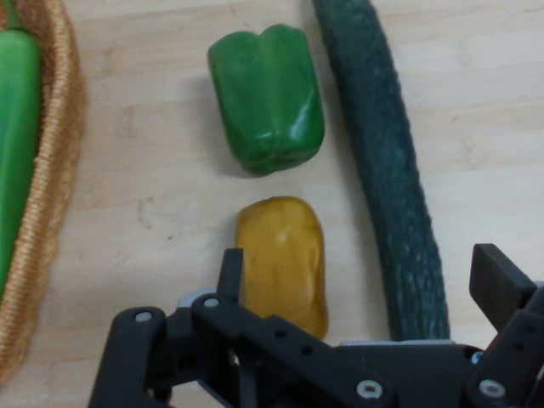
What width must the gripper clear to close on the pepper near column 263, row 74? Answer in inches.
2.2 in
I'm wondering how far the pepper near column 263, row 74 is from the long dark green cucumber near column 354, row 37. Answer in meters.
0.074 m
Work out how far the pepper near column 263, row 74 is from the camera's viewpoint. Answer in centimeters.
28.9 cm
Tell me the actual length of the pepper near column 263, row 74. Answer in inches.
3.2 in
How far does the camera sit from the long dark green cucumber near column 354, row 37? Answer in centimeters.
32.5 cm
